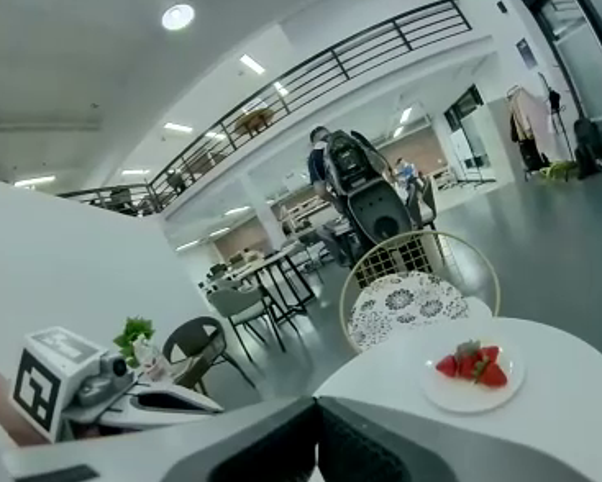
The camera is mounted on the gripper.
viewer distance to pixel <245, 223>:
5.15 m
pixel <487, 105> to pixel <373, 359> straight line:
5.18 m
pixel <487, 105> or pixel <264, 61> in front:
pixel <487, 105>
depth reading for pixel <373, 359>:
0.43 m
